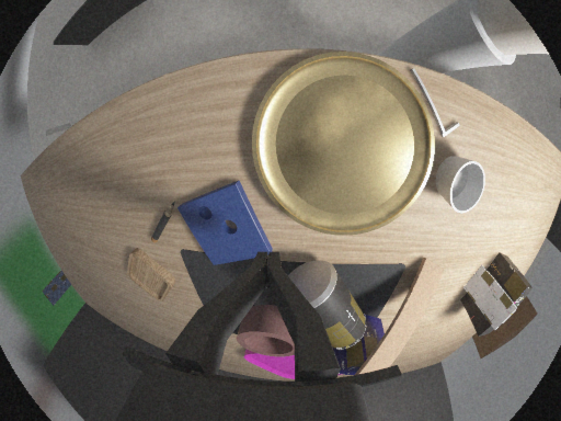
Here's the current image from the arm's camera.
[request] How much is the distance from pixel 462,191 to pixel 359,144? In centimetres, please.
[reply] about 13.6 cm
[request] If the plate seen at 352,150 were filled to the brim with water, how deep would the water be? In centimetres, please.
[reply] about 0.9 cm
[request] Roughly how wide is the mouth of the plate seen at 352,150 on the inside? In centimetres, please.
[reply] about 15.6 cm
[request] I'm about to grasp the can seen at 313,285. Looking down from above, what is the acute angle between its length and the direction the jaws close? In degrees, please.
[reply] about 58°
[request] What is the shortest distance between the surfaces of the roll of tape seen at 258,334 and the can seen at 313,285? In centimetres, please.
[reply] about 3.2 cm
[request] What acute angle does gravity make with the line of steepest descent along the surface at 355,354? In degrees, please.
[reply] about 0°
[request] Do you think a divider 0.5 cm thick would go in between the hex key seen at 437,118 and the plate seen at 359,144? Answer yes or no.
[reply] yes
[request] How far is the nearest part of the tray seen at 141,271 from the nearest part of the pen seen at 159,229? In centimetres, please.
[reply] about 5.6 cm
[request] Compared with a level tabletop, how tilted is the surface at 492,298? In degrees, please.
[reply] about 70°
